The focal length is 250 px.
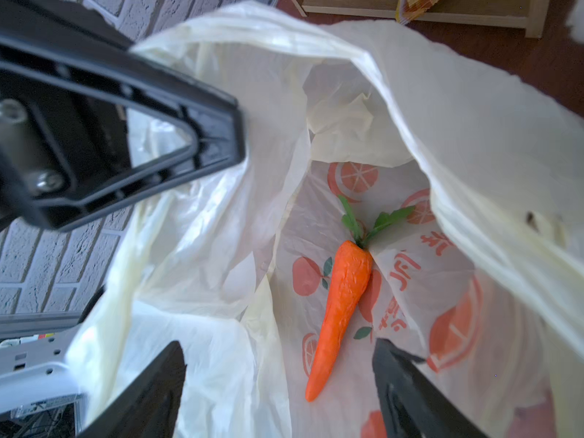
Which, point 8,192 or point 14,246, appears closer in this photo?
point 8,192

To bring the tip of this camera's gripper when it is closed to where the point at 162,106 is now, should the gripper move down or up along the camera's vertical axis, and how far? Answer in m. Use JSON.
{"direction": "up", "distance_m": 0.077}

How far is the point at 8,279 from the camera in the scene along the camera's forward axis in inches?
18.31

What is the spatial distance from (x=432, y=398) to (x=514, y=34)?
1.014 feet

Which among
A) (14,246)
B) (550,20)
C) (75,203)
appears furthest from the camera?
(14,246)

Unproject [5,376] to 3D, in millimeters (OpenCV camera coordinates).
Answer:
(-293, 152, 237)

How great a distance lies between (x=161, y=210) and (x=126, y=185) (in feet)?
0.043

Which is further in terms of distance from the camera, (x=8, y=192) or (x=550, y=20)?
(x=550, y=20)

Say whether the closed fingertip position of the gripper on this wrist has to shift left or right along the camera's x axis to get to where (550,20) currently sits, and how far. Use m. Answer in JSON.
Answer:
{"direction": "right", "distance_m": 0.226}

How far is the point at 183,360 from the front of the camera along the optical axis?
93 millimetres

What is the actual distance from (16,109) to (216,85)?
5.6 cm

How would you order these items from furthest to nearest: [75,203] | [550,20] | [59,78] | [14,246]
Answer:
1. [14,246]
2. [550,20]
3. [75,203]
4. [59,78]

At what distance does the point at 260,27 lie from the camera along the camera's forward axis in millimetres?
67

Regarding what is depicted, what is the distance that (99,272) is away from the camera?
0.578 meters

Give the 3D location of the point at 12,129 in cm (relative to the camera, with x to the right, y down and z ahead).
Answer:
(-8.1, -2.4, 6.6)

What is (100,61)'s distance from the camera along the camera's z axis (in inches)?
2.25

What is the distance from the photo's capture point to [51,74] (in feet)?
0.190

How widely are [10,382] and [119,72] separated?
0.361 meters

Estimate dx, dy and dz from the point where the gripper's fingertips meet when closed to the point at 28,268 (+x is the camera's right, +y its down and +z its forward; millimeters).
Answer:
(-538, 48, 383)

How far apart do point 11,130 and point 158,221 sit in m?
0.046

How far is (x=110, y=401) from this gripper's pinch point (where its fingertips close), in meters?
0.174

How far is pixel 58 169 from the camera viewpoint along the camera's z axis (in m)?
0.078

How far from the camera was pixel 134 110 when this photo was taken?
0.063 metres

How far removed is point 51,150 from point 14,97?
0.057ft

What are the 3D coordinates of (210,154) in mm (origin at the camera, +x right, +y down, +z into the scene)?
(-24, -17, 69)

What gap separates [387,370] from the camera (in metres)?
0.087

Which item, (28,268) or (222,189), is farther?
(28,268)
